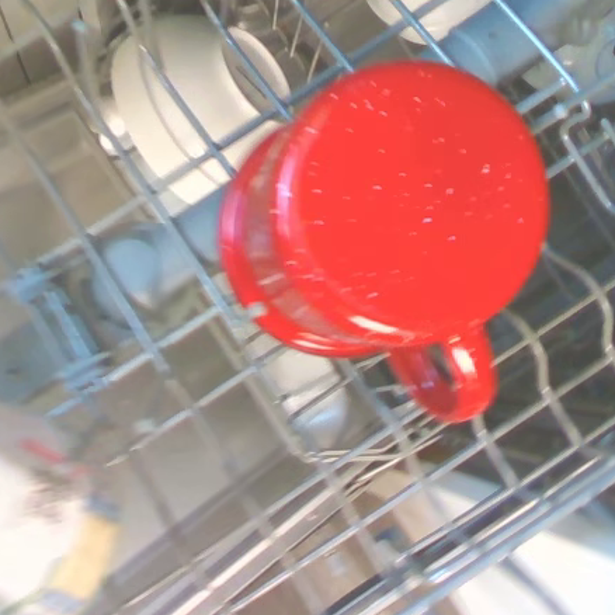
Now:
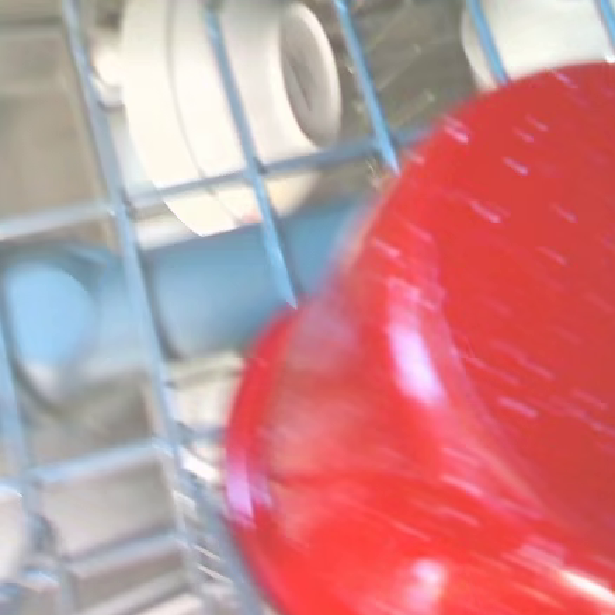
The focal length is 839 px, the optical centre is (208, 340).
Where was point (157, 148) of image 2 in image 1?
[169, 165]
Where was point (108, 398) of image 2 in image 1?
[181, 300]
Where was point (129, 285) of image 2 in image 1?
[170, 234]
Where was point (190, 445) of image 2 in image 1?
[231, 304]
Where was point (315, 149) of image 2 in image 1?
[279, 124]
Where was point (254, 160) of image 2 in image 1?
[213, 144]
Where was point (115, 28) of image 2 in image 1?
[110, 94]
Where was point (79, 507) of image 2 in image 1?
[209, 453]
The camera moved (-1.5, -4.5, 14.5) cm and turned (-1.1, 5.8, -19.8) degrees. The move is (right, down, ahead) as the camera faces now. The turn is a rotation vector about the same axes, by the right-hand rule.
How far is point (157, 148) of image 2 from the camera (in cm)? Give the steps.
In image 1: (169, 165)
Lens distortion: small
Corrected for the turn = (169, 165) rotated by (1.1, -5.8, 19.8) degrees = (150, 130)
Shift in y = 130 − 148 = -18 px
Pixels from centre = 130 − 340 = -210 px
Depth = (focal length × move down − pixels from centre × move ahead) / shift = (839 × (-4.5) − (-210) × 14.5) / (-18) = (-3775.5 − (-3045)) / (-18) = -730.5 / (-18) = 40.6 cm
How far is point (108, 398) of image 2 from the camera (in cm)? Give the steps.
In image 1: (181, 300)
Lens distortion: small
Corrected for the turn = (181, 300) rotated by (1.1, -5.8, 19.8) degrees = (115, 262)
Shift in y = 262 − 398 = -136 px
Pixels from centre = 262 − 340 = -78 px
Depth = (focal length × move down − pixels from centre × move ahead) / shift = (839 × (-4.5) − (-78) × 14.5) / (-136) = (-3775.5 − (-1131)) / (-136) = -2644.5 / (-136) = 19.4 cm
